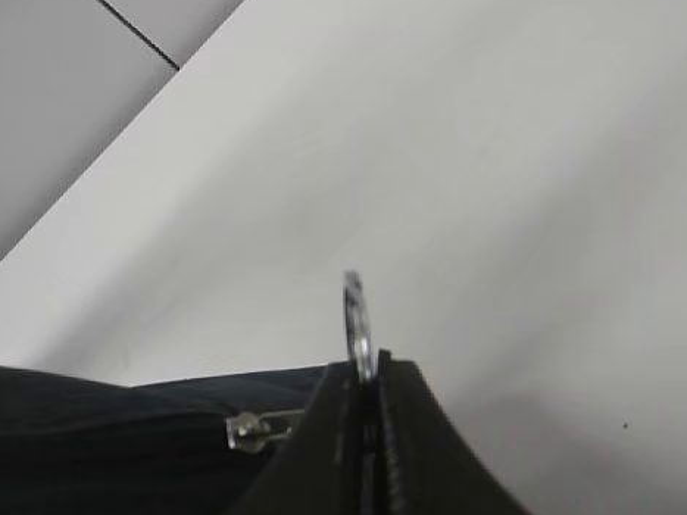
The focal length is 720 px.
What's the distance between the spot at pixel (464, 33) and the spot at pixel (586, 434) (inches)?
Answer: Looks like 11 in.
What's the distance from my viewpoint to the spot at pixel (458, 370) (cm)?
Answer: 31 cm, roughly.
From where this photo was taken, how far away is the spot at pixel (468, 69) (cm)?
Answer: I'd estimate 43 cm.
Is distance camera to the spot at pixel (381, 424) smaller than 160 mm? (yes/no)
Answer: Yes
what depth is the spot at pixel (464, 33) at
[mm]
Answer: Approximately 459 mm.
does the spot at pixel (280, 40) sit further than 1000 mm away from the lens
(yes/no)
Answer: No
